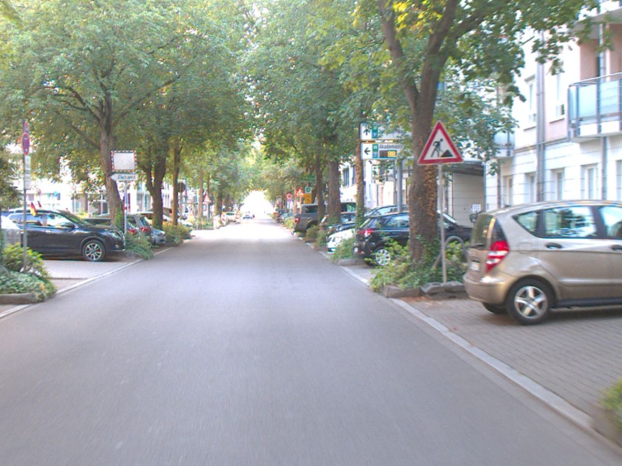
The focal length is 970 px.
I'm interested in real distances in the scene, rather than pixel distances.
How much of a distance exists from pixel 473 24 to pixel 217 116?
2770 cm

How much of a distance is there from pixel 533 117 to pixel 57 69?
1598cm

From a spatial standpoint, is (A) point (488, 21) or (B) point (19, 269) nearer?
(B) point (19, 269)

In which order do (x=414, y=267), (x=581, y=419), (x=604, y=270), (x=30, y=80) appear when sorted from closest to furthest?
(x=581, y=419) → (x=604, y=270) → (x=414, y=267) → (x=30, y=80)

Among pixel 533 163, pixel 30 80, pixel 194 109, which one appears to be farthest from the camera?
pixel 194 109

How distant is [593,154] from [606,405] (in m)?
20.7

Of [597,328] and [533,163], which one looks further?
[533,163]

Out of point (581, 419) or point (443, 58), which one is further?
point (443, 58)

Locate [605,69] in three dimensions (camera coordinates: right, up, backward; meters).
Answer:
(7.70, 4.10, -25.39)

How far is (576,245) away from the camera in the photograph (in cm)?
1320

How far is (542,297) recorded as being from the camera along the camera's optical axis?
13163 mm

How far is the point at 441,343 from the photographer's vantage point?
11.9 m

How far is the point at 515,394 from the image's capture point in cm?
860

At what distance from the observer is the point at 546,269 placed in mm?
13143

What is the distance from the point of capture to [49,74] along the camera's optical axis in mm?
28839

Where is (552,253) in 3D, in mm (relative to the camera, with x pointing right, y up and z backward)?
(3265, -252, -13173)

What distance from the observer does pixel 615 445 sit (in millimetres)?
6752

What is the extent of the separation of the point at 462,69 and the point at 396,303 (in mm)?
4463

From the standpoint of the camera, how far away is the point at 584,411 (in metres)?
7.74

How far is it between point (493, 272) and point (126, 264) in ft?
63.4

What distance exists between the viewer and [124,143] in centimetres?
3876

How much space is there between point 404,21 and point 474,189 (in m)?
29.4

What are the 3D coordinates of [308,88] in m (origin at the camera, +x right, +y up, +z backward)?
(-0.07, 4.20, -29.27)
